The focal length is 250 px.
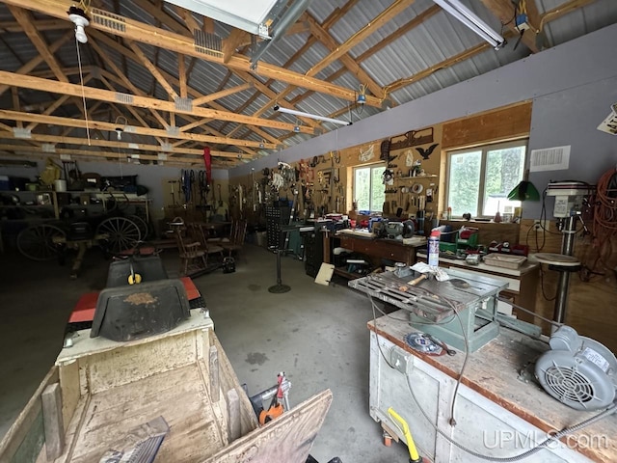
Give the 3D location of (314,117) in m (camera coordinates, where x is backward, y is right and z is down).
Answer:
(-3.60, 0.09, -1.65)

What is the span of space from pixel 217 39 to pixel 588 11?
321cm

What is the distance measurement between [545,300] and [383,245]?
159 centimetres

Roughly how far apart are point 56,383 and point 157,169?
30.5 ft

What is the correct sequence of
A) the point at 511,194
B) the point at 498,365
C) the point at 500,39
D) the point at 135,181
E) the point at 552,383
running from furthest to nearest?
1. the point at 135,181
2. the point at 511,194
3. the point at 500,39
4. the point at 498,365
5. the point at 552,383

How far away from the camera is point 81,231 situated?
503cm

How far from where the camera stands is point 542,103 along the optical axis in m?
2.28

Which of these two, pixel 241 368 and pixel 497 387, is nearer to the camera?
pixel 497 387

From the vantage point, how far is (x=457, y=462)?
3.47ft

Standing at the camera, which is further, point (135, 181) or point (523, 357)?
point (135, 181)

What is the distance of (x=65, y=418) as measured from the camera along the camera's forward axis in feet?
3.66

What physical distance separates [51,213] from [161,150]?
345cm

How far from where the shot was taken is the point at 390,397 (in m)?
1.34

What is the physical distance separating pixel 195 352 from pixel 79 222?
563 centimetres

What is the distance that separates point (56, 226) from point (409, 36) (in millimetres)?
8218

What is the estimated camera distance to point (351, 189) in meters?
4.66

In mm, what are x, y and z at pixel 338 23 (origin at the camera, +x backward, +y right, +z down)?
(-2869, 349, -2389)

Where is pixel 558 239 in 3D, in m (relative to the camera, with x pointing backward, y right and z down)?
(-2.24, 2.25, 0.07)

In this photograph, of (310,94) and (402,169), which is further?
(310,94)

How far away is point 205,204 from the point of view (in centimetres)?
916

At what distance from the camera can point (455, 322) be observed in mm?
1191

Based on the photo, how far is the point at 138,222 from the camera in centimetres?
707

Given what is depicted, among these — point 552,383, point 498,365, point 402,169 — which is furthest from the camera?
point 402,169
